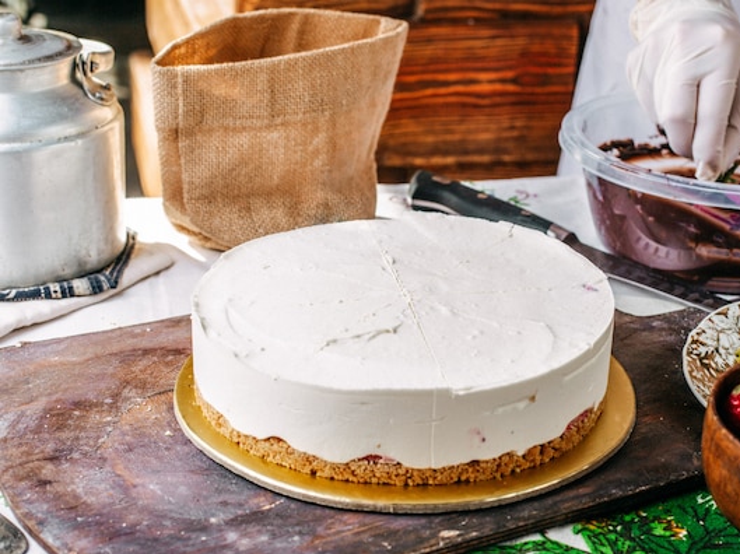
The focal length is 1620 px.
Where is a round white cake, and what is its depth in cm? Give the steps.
Pixel: (402, 347)
Edges: (192, 347), (607, 347)
Apparent size = 607 − 192 = 415 px
Actual size ≈ 23.1 cm
Depth = focal length × actual size / apparent size = 1620 × 23.1 / 415 = 90.2 cm
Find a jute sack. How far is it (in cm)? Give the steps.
Pixel: (274, 121)
Edges: (165, 207), (406, 23)
Apparent size = √((406 − 165)² + (207 − 23)²) = 303 px
Actual size ≈ 21.4 cm
Depth = focal length × actual size / apparent size = 1620 × 21.4 / 303 = 114.4 cm
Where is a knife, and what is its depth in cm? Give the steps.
Pixel: (504, 210)
Edges: (411, 179), (722, 305)
Apparent size = √((722 − 411)² + (305 − 179)²) = 336 px
Actual size ≈ 24.2 cm
Depth = focal length × actual size / apparent size = 1620 × 24.2 / 336 = 116.7 cm
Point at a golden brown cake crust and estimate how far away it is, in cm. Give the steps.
Pixel: (396, 469)
Edges: (209, 421), (570, 449)
Apparent size = √((570 − 209)² + (449 − 421)²) = 362 px
Actual size ≈ 19.9 cm
Depth = focal length × actual size / apparent size = 1620 × 19.9 / 362 = 89.1 cm
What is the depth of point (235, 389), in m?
0.89
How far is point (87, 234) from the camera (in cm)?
107.9
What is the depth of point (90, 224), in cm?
107.7
